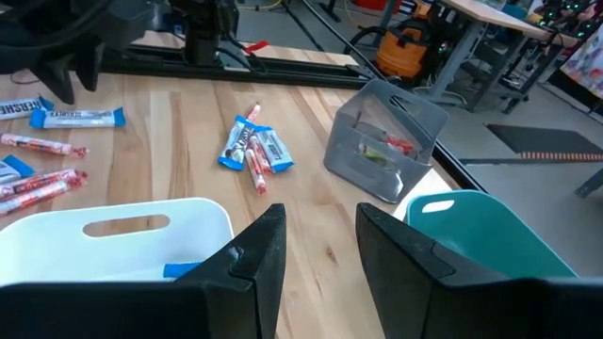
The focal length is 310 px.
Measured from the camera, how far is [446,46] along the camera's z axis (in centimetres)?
279.8

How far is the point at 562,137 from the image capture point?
122.29 inches

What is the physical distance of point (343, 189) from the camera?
41.2 cm

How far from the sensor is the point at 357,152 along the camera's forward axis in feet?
1.294

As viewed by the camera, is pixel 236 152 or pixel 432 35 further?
pixel 432 35

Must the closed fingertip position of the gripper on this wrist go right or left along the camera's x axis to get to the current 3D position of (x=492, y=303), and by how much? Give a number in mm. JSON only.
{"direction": "right", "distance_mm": 18}

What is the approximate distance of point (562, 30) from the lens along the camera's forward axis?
2742 mm

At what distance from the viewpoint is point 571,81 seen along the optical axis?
372.6 centimetres

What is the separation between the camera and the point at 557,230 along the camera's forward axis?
1.903 m

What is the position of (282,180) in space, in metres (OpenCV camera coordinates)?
(-0.022, 0.018, 0.395)

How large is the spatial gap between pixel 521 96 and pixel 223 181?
12.263 feet

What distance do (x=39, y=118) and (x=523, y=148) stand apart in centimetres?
322.2

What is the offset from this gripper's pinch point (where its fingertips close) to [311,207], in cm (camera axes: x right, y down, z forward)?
(0.4, 3.1, 26.4)

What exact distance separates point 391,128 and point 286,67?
0.239 metres

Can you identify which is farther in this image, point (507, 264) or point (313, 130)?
point (313, 130)

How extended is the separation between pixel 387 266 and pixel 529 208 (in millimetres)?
2448

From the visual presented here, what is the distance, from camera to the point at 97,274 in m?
0.241

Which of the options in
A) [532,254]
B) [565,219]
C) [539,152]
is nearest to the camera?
[532,254]

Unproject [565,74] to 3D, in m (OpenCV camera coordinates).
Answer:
(3.295, -1.132, 3.757)

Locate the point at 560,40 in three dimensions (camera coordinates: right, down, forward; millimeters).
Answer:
(2347, -1129, 2735)

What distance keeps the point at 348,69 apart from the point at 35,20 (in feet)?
1.789

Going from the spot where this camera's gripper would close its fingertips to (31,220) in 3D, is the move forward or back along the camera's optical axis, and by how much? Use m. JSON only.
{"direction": "forward", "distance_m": 0.081}

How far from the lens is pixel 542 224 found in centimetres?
191.3

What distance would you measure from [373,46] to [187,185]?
3.404 meters

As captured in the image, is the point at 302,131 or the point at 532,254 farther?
the point at 302,131

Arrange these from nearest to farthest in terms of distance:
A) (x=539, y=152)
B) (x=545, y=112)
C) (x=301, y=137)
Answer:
(x=301, y=137) → (x=539, y=152) → (x=545, y=112)

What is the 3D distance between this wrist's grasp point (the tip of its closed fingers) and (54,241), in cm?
20.4
